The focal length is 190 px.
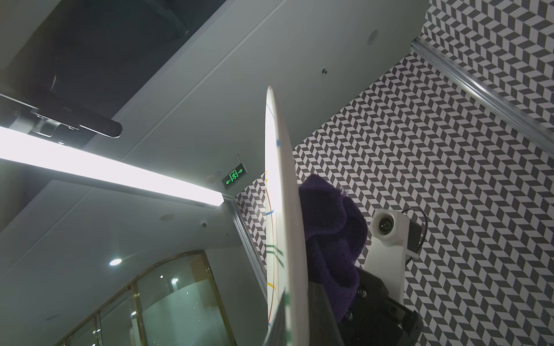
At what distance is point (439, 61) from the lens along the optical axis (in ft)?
2.30

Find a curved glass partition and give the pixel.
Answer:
(179, 300)

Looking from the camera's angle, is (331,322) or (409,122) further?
(409,122)

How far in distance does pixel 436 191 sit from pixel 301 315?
0.74m

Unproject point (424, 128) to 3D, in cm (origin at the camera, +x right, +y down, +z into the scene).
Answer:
(49.3, -16.9, 69.1)

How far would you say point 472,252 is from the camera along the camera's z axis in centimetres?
56.3

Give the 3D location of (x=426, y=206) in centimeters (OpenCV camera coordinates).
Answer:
(45.7, 8.2, 63.2)

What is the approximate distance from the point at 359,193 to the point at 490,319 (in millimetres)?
454

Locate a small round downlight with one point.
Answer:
[115,262]

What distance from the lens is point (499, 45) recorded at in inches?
21.03

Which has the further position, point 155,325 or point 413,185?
point 413,185

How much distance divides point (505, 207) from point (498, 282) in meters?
0.20

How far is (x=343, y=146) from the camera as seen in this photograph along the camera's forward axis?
777mm

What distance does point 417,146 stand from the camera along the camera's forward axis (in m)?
0.69

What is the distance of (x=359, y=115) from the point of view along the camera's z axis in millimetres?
784

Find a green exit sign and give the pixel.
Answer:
(234, 176)

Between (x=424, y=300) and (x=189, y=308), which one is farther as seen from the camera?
(x=424, y=300)

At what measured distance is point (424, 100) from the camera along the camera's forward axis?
0.71 meters

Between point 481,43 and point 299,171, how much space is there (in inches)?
26.31

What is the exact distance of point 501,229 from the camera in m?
0.55

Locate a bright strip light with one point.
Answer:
[105,170]
